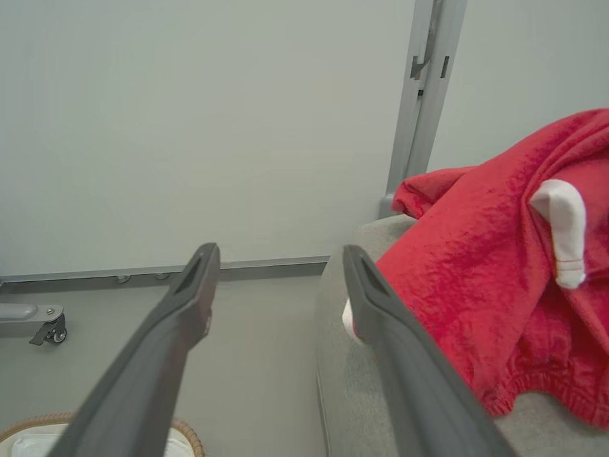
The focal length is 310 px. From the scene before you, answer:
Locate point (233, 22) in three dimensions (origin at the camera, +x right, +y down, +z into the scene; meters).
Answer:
(-0.113, -0.331, 0.484)

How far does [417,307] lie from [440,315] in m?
0.016

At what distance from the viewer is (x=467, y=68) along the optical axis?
576 millimetres

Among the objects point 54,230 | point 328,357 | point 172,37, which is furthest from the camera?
point 54,230

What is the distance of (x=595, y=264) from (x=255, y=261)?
2.067 feet

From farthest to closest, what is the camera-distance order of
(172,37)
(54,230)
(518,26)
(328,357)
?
1. (54,230)
2. (518,26)
3. (172,37)
4. (328,357)

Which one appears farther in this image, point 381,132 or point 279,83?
point 381,132

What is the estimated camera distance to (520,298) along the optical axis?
0.200 metres

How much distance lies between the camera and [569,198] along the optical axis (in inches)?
7.06

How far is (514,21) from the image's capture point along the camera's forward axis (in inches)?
21.36

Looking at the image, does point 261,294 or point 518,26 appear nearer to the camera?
point 518,26

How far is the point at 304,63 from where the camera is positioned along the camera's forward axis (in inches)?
21.03

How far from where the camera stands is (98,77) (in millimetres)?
489

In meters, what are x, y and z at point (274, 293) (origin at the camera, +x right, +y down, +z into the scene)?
(-0.075, 0.161, 0.765)

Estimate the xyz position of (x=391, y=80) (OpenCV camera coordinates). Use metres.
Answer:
(0.154, -0.264, 0.572)

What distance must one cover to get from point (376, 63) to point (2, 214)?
821 mm

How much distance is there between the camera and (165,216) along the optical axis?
0.652m

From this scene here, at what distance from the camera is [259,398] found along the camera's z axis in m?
0.551

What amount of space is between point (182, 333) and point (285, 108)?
21.76 inches

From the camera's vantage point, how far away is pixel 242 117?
566 millimetres

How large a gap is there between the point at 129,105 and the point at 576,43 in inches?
31.66

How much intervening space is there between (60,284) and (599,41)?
1.300m

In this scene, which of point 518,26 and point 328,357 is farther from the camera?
point 518,26
